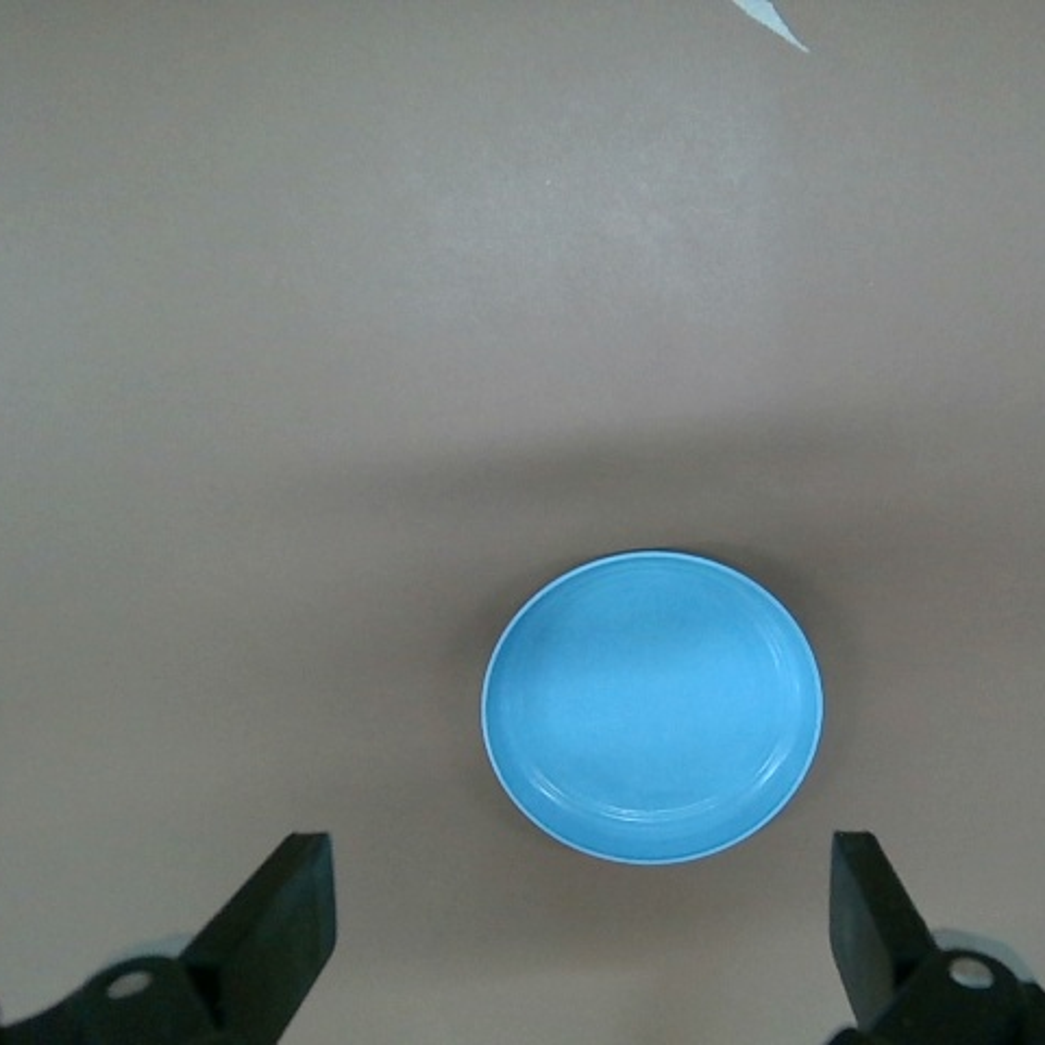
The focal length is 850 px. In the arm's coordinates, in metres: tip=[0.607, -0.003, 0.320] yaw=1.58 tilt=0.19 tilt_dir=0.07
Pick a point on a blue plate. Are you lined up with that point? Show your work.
Blue plate: at (654, 702)
Spot straight below the gripper: (612, 486)
Offset right in the image ≈ 0.022 m
Offset up in the image ≈ -0.132 m
Image right, in the arm's axes = (cos(yaw), sin(yaw)) = (cos(1.58), sin(1.58)) = (-0.009, 1.000)
Image up, in the arm's axes = (-sin(yaw), cos(yaw)) = (-1.000, -0.009)
Move = offset right · image right + offset up · image up = 0.022 · (-0.009, 1.000) + (-0.132) · (-1.000, -0.009) = (0.132, 0.023) m
Target = tip + move = (0.607, -0.003) + (0.132, 0.023) = (0.739, 0.020) m
Distance to move = √(0.132² + 0.023²) = 0.134 m
Lined up (within 0.02 m)? 0.134 ≥ 0.02, so no
